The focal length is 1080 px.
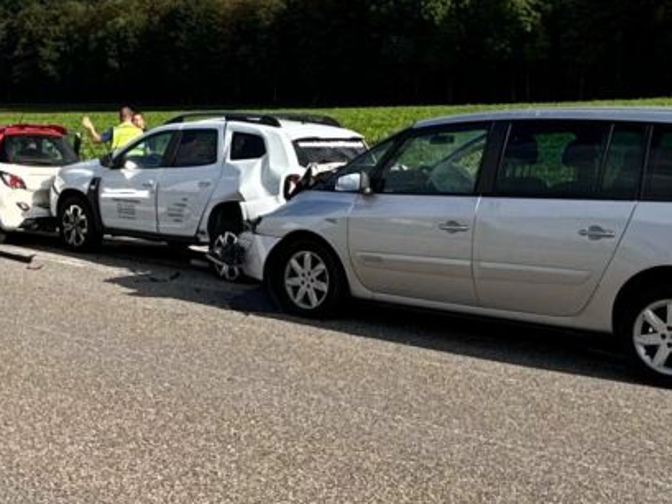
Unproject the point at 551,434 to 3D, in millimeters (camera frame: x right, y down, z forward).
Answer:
(1058, 909, 5599)

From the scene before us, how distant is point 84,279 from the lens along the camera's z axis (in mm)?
10187

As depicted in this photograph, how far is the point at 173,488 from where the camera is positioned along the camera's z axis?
14.7 ft

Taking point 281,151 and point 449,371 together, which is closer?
point 449,371

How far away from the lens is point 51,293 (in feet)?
30.6

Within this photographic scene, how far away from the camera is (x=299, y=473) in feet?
15.6

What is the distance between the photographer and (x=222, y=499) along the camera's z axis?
4371 millimetres

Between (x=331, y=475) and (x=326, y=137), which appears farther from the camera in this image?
(x=326, y=137)

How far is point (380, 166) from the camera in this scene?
8177 mm

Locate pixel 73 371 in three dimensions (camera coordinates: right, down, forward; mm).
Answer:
(-1592, 732, 6434)

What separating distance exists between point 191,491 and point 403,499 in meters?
0.87

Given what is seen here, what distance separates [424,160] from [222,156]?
3.58 meters

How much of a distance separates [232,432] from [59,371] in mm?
1597

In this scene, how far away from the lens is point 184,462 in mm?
4829

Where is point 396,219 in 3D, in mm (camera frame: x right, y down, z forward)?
(429, -238, 7942)

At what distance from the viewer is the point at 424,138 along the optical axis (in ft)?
26.3

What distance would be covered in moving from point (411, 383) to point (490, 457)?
142cm

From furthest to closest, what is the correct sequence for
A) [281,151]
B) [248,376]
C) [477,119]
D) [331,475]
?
[281,151], [477,119], [248,376], [331,475]

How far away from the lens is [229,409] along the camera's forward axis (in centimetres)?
575

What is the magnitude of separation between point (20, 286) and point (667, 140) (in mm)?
5664

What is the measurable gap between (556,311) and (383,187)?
162cm

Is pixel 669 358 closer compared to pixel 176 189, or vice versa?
pixel 669 358

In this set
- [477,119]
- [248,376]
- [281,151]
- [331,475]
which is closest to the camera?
[331,475]
